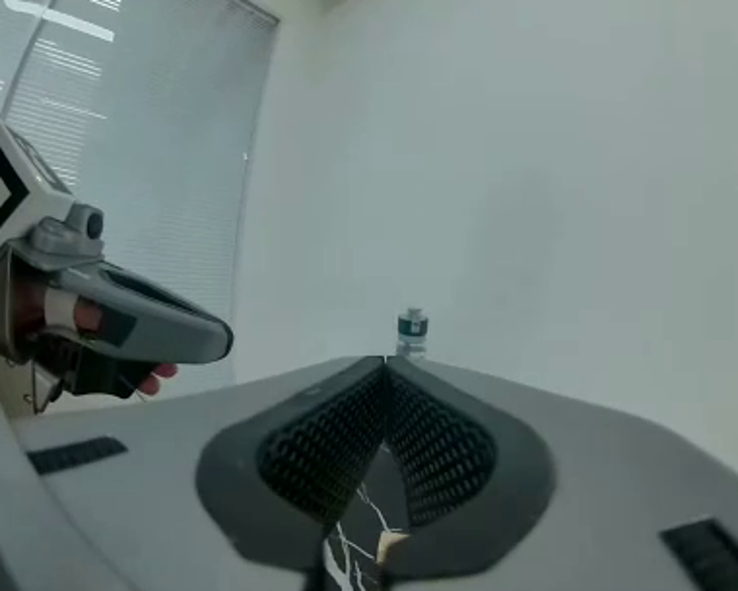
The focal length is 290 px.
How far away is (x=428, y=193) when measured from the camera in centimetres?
94.0

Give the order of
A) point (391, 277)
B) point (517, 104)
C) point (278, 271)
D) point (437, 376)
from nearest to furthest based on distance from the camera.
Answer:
point (437, 376) < point (517, 104) < point (391, 277) < point (278, 271)

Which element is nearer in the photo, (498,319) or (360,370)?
(360,370)

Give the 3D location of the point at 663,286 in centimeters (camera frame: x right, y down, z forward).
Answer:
(71.0, 2.8, 53.6)

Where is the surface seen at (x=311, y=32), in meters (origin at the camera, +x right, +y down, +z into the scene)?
(-0.382, -1.518, 1.275)

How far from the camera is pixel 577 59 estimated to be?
1.814ft

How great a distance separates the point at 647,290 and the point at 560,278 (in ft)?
0.749

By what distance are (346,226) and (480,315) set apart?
0.632 meters

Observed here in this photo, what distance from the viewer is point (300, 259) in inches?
53.37

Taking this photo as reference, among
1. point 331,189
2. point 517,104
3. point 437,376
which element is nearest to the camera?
point 437,376

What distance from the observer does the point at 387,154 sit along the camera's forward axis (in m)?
1.031

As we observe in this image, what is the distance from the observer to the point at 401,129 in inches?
38.72

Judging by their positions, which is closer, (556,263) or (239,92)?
(556,263)

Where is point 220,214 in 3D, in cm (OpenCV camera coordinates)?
(-70.8, -34.9, 128.2)

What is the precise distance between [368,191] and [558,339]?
83.5 cm

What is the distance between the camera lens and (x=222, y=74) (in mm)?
1096

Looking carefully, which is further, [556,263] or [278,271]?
[278,271]

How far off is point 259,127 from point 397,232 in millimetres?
921

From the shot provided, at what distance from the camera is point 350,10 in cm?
113.0

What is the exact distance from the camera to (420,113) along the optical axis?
92.5 centimetres

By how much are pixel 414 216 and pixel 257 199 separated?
0.988 metres

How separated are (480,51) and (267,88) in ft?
3.562

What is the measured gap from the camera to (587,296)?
665 millimetres
